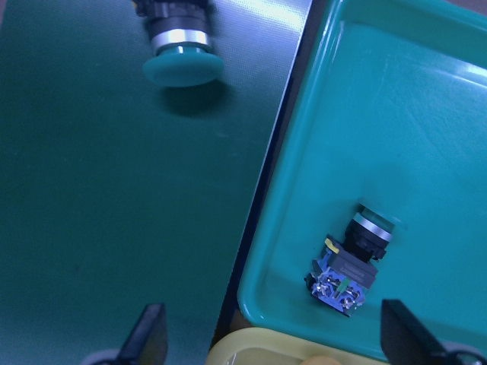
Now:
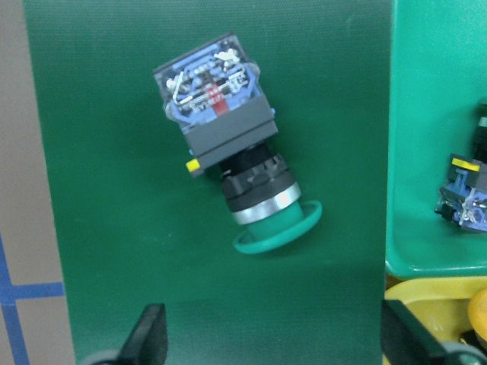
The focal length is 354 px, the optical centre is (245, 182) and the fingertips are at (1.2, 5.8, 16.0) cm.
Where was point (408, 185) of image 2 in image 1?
[287, 249]
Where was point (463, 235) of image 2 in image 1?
[321, 307]
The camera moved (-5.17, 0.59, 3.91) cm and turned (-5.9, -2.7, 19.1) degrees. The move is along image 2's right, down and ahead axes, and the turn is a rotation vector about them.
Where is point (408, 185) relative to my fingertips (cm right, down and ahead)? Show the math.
Same point in image 1: (287, 249)
Lens distortion: small
With the camera's turn undone = (287, 249) rotated by (5.9, 2.7, -19.1) degrees = (317, 193)
Parallax in x = 317 - 408 = -91 px
Pixels from centre = 317 - 245 = 72 px
Depth = (focal length * move right - pixels from centre * move ahead) / parallax = (354 * (-5.17) - 72 * 3.91) / (-91) = (-1830.18 - 281.52) / (-91) = -2111.7 / (-91) = 23.2 cm
Right of the camera = (x - centre x) * depth / focal length = (408 - 245) * 23.2 / 354 = 10.7 cm
Down from the camera = (y - centre y) * depth / focal length = (185 - 182) * 23.2 / 354 = 0.2 cm
Offset = (right, down, depth) - fingertips = (10.7, 0.2, 23.2) - (1.2, 5.8, 16.0) = (9.5, -5.6, 7.2) cm
Would closing now pinch that exact spot? no
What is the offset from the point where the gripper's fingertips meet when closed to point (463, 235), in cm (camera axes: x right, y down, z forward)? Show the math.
Same point in image 1: (321, 307)
Lens distortion: small
With the camera's turn undone = (321, 307) rotated by (5.9, 2.7, -19.1) degrees = (367, 236)
Parallax in x = 367 - 463 = -96 px
Pixels from centre = 367 - 245 = 122 px
Depth = (focal length * move right - pixels from centre * move ahead) / parallax = (354 * (-5.17) - 122 * 3.91) / (-96) = (-1830.18 - 477.02) / (-96) = -2307.2 / (-96) = 24.0 cm
Right of the camera = (x - centre x) * depth / focal length = (463 - 245) * 24.0 / 354 = 14.8 cm
Down from the camera = (y - centre y) * depth / focal length = (235 - 182) * 24.0 / 354 = 3.6 cm
Offset = (right, down, depth) - fingertips = (14.8, 3.6, 24.0) - (1.2, 5.8, 16.0) = (13.6, -2.2, 8.0) cm
Would closing now pinch that exact spot? no
